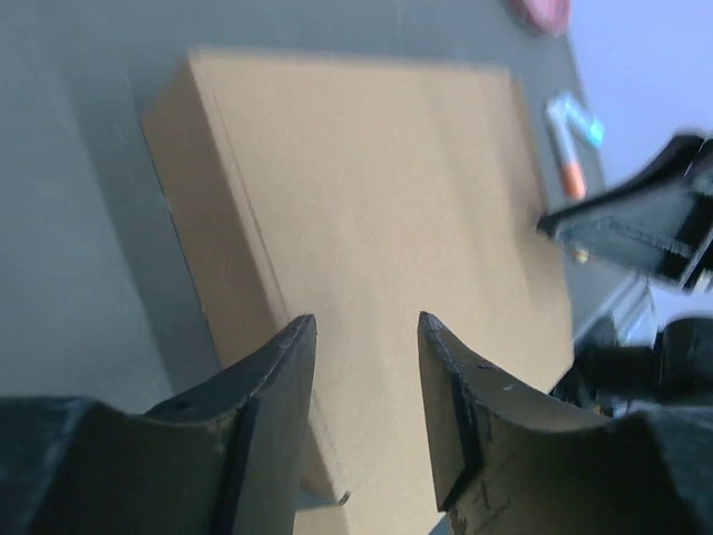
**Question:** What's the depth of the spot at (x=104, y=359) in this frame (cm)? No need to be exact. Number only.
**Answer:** 18

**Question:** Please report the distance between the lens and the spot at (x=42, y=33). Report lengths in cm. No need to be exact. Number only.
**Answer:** 18

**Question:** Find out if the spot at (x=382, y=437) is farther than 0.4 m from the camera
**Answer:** no

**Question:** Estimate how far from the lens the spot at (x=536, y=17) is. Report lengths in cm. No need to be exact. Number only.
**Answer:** 50

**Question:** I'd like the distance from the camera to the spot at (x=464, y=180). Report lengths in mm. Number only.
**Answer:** 259

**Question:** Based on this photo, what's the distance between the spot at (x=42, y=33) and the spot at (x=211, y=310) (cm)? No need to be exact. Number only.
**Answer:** 13

